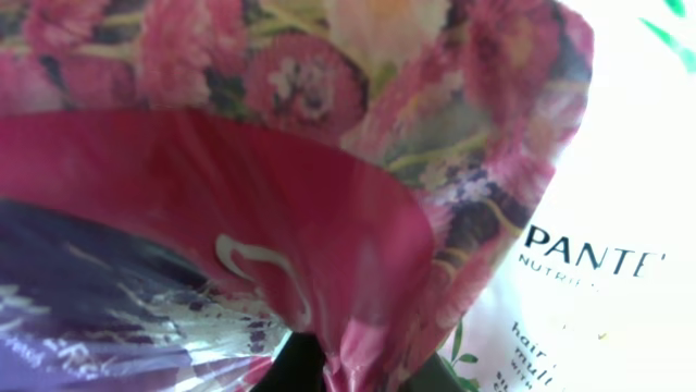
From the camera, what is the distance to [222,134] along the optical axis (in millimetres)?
103

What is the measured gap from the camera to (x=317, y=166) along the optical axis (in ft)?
0.345

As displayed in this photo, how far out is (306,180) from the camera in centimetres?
10.6

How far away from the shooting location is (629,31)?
0.276ft

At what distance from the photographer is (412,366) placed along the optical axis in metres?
0.061

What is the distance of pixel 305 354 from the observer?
0.221 ft
